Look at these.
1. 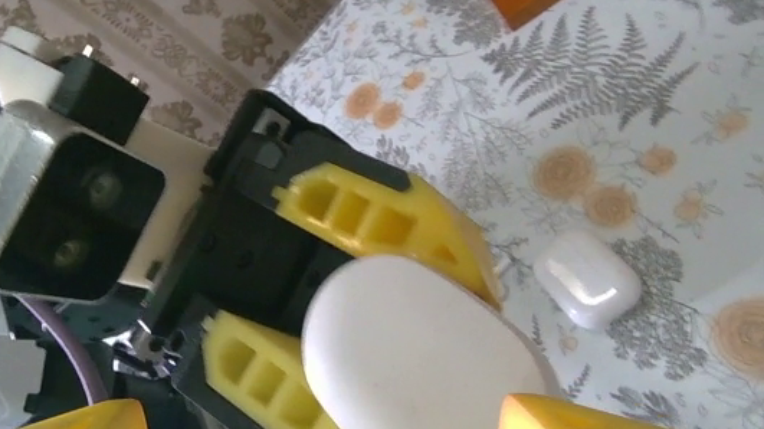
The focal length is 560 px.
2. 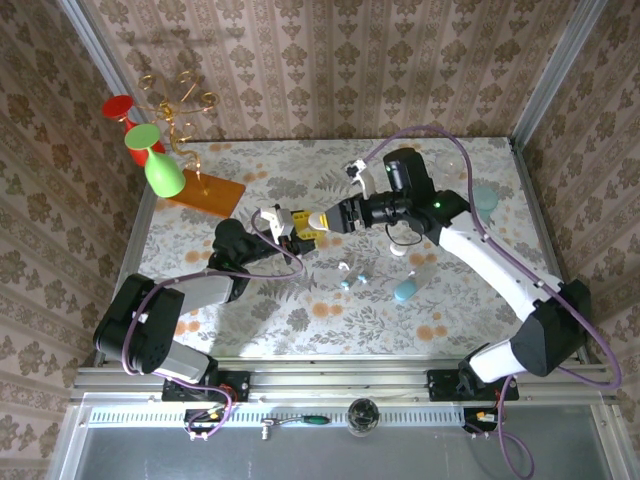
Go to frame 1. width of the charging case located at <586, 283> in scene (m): 0.056
